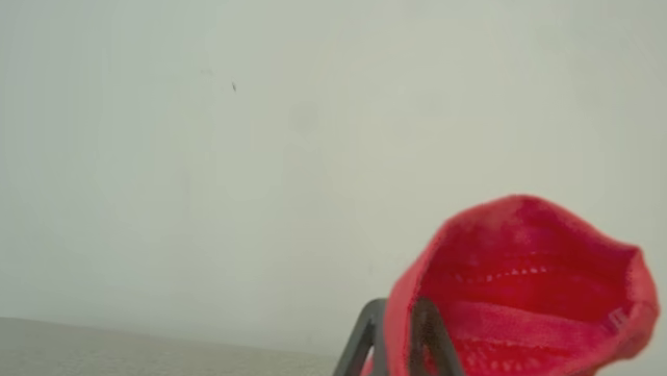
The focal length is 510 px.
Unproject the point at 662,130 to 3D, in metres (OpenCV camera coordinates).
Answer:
(0.314, -0.060, 0.468)

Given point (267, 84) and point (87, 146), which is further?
point (87, 146)

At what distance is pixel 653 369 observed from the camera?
19.26 inches

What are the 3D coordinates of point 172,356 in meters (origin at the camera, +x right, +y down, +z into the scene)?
(-0.154, 0.160, 0.492)

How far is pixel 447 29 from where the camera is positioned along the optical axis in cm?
53.6

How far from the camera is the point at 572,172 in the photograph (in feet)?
1.65

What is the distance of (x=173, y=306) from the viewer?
2.370 ft

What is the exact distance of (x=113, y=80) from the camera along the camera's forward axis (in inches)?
27.41

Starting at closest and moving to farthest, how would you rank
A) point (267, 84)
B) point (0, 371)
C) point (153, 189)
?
1. point (0, 371)
2. point (267, 84)
3. point (153, 189)

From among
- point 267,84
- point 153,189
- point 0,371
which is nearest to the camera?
point 0,371

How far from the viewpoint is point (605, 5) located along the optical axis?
478 mm

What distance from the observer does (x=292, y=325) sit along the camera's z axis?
2.154ft

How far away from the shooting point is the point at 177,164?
2.232ft

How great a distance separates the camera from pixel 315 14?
58.5 cm

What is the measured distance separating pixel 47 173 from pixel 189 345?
0.38m

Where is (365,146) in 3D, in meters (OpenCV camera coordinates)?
(0.037, -0.045, 0.585)

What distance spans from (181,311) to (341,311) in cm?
23.5

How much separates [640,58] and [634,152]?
3.35 inches

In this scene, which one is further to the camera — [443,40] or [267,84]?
[267,84]

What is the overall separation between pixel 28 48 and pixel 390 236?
1.679 feet

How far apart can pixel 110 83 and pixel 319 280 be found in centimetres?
34.4

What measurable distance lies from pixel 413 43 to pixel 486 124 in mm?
109
